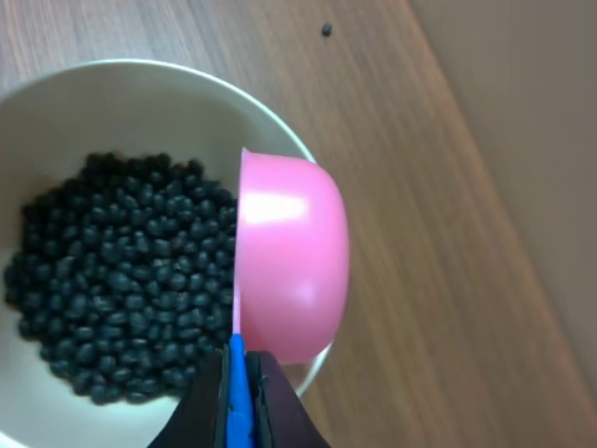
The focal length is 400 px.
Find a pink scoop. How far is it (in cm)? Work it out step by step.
Position in the image: (291, 244)
Edge pixels: (289, 362), (294, 158)
Apparent size = sqrt((294 - 289)^2 + (362 - 158)^2) = 204 px
Physical size: about 6.8 cm
Distance from the camera = focal length * physical size / apparent size = 400 * 6.8 / 204 = 13.3 cm
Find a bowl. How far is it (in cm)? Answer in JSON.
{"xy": [139, 107], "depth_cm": 20.2}
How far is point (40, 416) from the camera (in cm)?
15.2
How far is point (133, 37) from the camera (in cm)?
30.6
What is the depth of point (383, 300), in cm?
29.7
